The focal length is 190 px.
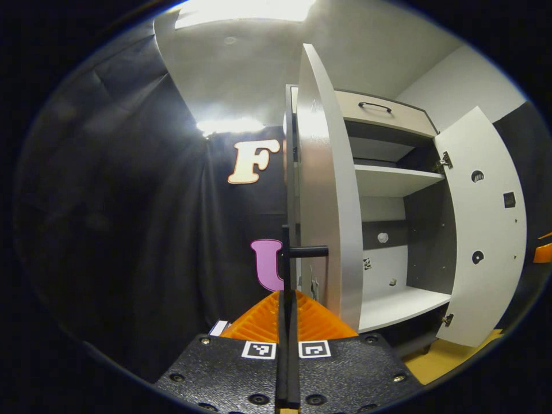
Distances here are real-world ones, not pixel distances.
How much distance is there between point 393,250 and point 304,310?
0.698 m

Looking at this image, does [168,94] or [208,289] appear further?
[208,289]

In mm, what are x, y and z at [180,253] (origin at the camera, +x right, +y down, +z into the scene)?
(-390, 209, 652)

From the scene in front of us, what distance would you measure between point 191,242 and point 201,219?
0.143 metres

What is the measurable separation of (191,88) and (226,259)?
6.094 feet

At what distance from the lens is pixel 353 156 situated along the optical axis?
2.085ft

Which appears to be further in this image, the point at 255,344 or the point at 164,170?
the point at 164,170

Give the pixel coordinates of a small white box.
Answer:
(218,327)

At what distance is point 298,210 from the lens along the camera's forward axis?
0.331 m

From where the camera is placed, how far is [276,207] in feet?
2.841

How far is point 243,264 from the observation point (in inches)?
31.12

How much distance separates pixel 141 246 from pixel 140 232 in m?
0.054

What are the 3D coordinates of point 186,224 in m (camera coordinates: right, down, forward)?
(-0.387, 0.084, 0.726)

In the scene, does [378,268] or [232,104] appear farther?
[232,104]

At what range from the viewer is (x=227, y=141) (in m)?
0.981

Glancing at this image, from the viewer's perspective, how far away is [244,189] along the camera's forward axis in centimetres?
88.8

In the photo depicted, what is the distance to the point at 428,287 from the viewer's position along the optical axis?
1.423 feet

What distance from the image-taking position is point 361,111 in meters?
0.402
